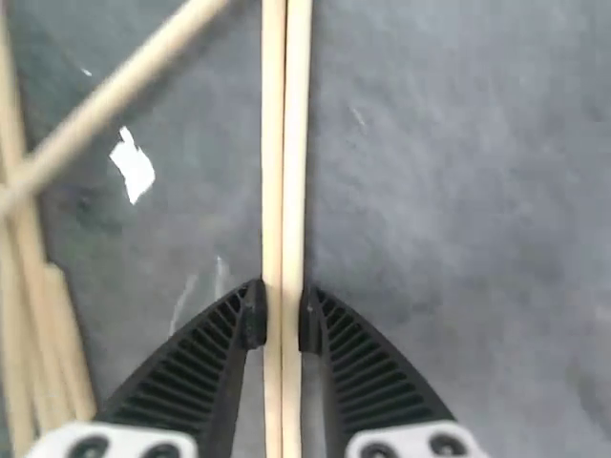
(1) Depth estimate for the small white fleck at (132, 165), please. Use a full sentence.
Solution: The distance between the lens and the small white fleck at (132, 165) is 12.8cm.
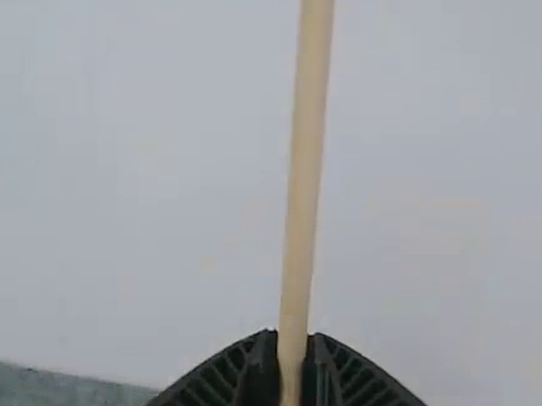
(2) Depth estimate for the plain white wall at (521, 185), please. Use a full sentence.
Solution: The distance between the lens and the plain white wall at (521, 185) is 37.6cm.
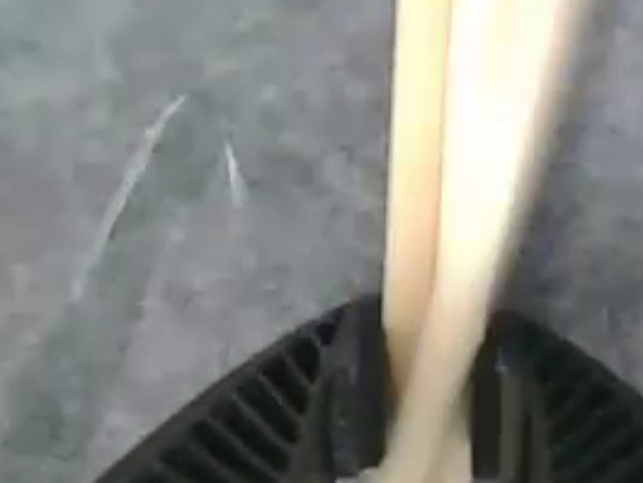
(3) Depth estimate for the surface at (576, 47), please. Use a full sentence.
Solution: The distance between the lens and the surface at (576, 47) is 10.0cm.
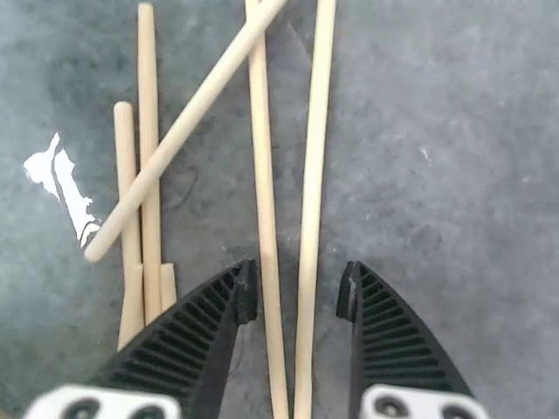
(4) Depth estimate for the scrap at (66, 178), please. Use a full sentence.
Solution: The distance between the lens and the scrap at (66, 178) is 12.4cm.
